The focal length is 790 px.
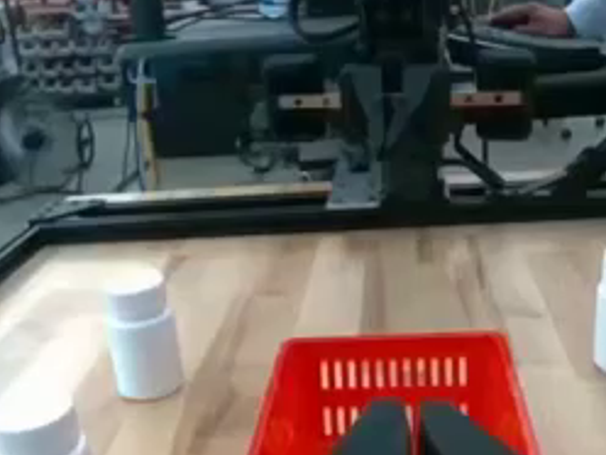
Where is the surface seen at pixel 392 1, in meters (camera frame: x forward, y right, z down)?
(0.457, 0.051, -0.127)

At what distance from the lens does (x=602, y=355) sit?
36.4 cm

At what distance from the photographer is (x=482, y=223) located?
0.53 meters

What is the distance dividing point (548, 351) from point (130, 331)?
0.20 m

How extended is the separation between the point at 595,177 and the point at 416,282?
0.641 ft

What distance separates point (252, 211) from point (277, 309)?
13.2 cm

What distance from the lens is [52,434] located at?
0.27 meters

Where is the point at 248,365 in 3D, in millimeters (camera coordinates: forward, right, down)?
(395, -27, 70)

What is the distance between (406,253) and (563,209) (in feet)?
0.41

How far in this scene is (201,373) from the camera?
392 mm

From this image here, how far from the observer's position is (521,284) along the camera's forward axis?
0.44 metres

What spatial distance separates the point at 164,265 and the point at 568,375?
262 mm

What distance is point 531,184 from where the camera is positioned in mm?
566

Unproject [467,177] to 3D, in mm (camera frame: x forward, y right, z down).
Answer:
(609, 127, -38)

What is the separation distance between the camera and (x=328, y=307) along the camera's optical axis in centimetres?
44.1

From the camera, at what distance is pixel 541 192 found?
55.0cm

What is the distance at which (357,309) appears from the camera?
435 mm
